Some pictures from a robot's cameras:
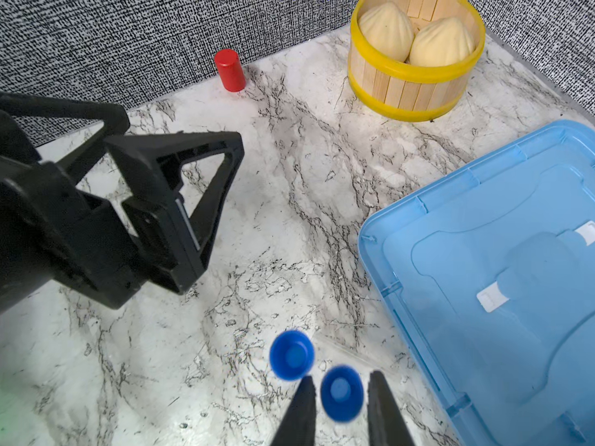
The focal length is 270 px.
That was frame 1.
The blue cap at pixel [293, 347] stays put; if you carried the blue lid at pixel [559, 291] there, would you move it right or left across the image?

left

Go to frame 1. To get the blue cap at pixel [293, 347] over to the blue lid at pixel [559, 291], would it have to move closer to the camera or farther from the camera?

farther

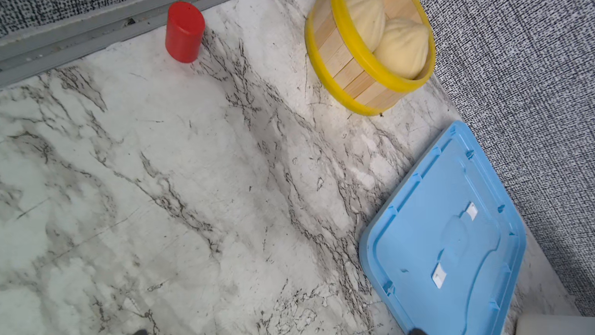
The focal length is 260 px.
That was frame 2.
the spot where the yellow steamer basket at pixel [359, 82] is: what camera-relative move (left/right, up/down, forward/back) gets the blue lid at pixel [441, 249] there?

left by 13.1 centimeters, up by 19.2 centimeters, back by 5.7 centimeters

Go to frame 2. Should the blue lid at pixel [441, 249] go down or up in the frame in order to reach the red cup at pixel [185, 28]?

up

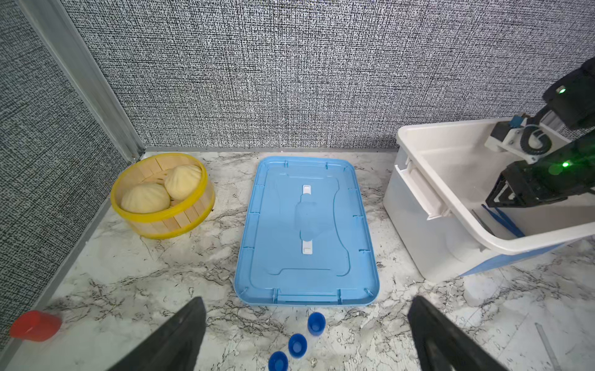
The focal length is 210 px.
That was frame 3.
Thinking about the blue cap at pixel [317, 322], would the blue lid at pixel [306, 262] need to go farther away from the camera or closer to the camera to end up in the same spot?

closer

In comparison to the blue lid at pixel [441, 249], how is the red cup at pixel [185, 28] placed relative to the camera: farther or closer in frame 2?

closer

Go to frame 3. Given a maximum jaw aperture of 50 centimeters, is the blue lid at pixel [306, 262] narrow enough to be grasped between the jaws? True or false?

true

